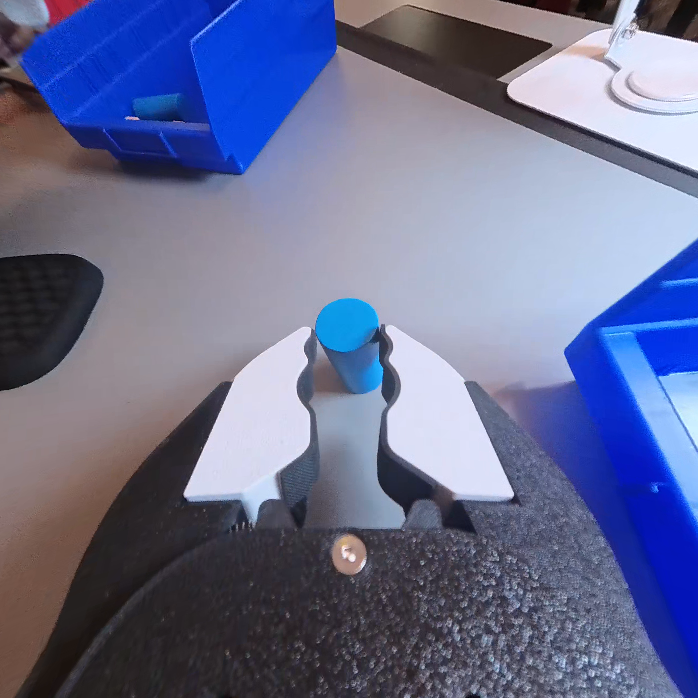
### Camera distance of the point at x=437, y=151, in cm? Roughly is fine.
Approximately 27 centimetres.

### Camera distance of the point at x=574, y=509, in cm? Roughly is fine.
Approximately 6 centimetres.

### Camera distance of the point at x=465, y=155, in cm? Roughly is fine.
Approximately 27 centimetres.

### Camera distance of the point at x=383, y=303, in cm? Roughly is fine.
Approximately 21 centimetres.

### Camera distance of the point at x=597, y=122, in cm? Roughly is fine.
Approximately 25 centimetres.

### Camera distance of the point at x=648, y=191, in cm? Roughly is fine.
Approximately 22 centimetres.

